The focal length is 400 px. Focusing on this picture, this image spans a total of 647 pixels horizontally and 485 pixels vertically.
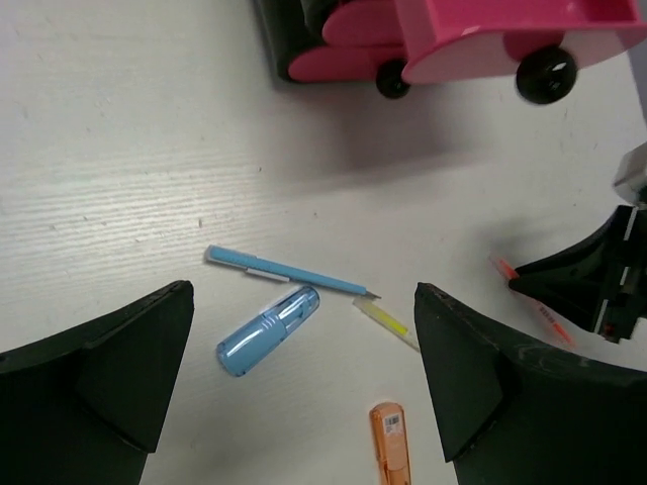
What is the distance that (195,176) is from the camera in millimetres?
287

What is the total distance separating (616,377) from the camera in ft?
0.199

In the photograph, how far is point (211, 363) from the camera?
27.6cm

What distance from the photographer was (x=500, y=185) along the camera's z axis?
0.409 m

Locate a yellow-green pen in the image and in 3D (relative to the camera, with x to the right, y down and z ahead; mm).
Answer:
[386, 323], at (60, 65, 336)

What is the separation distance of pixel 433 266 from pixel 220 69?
24.5 cm

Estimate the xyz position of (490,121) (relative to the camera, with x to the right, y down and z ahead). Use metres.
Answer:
(0.184, -0.131, 0.414)

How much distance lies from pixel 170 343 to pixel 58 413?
0.176 feet

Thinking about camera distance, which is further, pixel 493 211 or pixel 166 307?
pixel 493 211

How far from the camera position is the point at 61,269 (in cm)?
24.7

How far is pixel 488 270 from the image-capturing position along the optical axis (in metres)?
0.390

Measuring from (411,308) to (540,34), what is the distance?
0.224 m

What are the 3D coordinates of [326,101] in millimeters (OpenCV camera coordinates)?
(9, -123, 337)

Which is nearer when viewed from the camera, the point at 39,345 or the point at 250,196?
the point at 39,345

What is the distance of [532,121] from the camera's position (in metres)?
0.440

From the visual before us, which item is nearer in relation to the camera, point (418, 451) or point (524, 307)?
point (418, 451)

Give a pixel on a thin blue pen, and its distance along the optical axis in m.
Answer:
[288, 271], 0.292 m

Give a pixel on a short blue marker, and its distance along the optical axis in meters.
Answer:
(265,331), 0.282 meters

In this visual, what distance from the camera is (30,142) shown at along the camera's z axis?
248 mm

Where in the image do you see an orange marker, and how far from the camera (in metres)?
(391, 441), 0.313 metres
